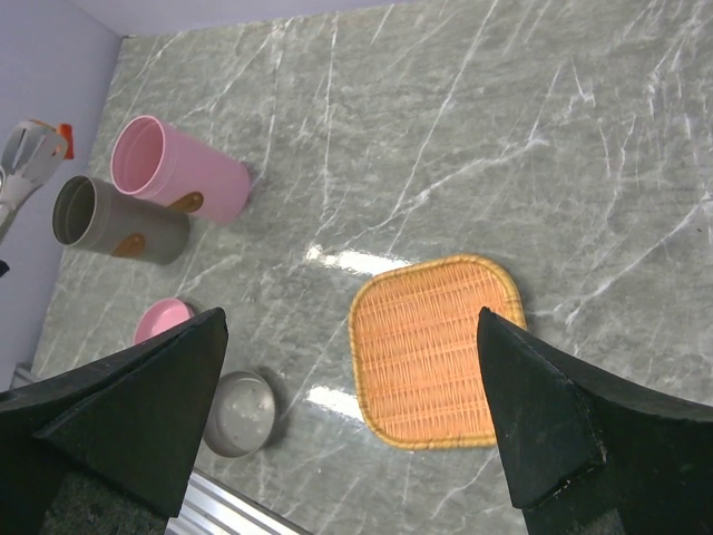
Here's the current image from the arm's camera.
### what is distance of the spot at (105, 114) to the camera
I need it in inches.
34.9 in

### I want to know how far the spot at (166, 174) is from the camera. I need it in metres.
0.544 m

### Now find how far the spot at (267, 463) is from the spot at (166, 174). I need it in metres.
0.395 m

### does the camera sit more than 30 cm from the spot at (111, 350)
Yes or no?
yes

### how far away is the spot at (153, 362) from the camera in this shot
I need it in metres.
0.099 m

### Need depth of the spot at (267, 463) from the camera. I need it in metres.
0.575 m

